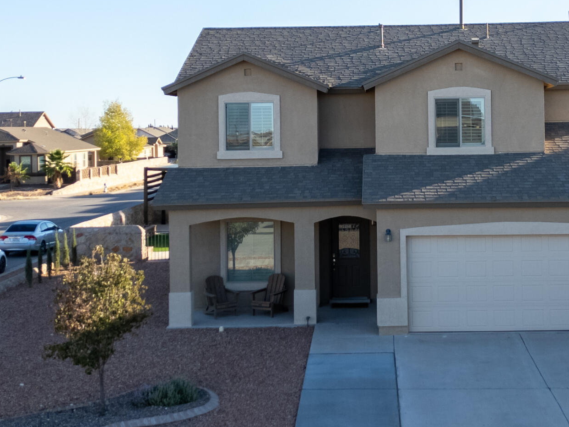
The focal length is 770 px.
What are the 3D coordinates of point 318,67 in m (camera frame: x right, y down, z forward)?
(0.88, -3.77, 19.59)

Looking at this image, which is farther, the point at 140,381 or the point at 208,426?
the point at 140,381

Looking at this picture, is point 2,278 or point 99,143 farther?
point 99,143

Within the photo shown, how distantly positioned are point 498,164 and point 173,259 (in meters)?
7.51

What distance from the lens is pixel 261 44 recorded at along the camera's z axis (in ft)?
69.4

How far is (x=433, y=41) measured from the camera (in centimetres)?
2056

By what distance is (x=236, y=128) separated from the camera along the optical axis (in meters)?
18.3

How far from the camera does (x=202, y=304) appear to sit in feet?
62.4

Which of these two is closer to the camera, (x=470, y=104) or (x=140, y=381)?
(x=140, y=381)

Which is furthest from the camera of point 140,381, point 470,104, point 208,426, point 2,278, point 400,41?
point 2,278

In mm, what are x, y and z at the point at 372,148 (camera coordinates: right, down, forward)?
(2196, -1619, 18957)

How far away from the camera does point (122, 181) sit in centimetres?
7416

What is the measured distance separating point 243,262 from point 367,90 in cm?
506

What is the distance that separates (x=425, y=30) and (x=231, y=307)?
9515 millimetres

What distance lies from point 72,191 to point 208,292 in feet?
156

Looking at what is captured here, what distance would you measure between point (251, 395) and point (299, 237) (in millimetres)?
4988

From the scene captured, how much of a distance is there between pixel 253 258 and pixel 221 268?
2.56 feet

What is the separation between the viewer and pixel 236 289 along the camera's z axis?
18.7 m

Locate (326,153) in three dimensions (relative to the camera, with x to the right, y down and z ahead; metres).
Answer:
(1.05, -1.50, 18.95)

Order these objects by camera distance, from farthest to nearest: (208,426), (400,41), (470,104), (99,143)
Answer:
(99,143) → (400,41) → (470,104) → (208,426)

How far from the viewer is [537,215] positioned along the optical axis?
15.9 meters

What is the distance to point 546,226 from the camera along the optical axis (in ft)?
51.9

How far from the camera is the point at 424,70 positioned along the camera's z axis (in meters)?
17.1
